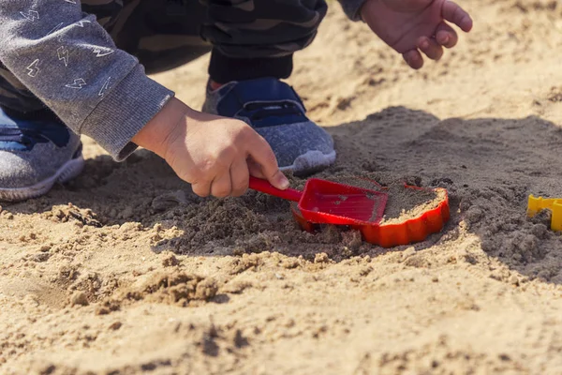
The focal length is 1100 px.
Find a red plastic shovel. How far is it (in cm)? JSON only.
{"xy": [331, 202], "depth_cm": 87.3}
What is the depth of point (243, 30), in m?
1.035
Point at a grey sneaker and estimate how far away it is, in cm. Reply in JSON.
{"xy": [275, 122], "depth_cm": 100.7}
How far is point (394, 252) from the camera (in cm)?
80.9
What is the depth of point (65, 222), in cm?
92.6
